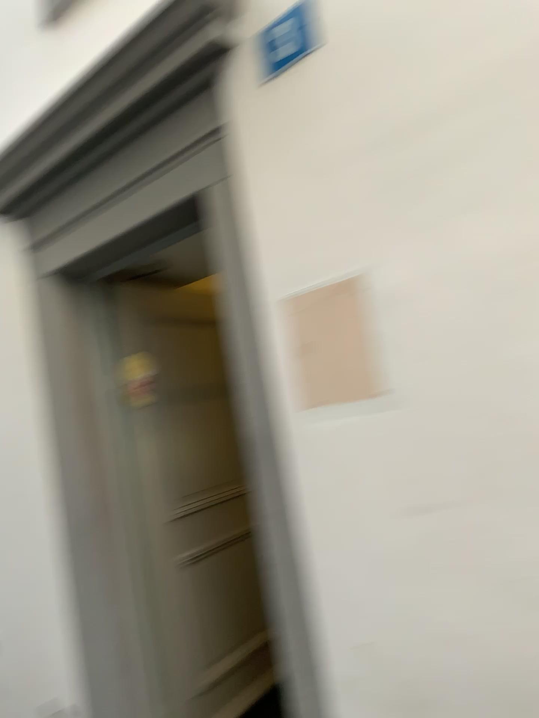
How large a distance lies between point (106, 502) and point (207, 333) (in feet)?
4.05

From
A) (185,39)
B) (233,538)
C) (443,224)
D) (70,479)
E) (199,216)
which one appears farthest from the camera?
(233,538)

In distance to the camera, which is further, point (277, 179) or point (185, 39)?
point (185, 39)

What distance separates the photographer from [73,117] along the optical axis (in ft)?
7.36

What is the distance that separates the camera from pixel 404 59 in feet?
4.84

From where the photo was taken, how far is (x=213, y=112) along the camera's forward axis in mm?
1937

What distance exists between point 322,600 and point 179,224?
139cm

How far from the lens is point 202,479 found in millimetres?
3303

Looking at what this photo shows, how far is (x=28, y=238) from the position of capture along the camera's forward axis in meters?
2.74

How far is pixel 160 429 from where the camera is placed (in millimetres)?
3105

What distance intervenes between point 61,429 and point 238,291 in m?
1.25

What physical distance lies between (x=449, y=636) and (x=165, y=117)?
1818mm

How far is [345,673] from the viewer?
5.45 feet

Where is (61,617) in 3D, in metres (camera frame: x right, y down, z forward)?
(-0.90, 1.16, 2.61)

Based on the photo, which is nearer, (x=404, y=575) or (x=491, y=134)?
(x=491, y=134)

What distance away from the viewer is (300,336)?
68.1 inches

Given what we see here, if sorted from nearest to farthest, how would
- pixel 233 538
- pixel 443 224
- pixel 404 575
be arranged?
pixel 443 224, pixel 404 575, pixel 233 538

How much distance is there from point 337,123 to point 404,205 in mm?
314

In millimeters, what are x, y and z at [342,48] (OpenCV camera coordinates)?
(197, -807, 1589)

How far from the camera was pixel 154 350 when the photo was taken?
3.19 m

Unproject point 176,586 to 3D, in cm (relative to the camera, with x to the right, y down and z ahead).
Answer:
(-46, 117, 298)

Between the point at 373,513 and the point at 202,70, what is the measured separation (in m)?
1.46
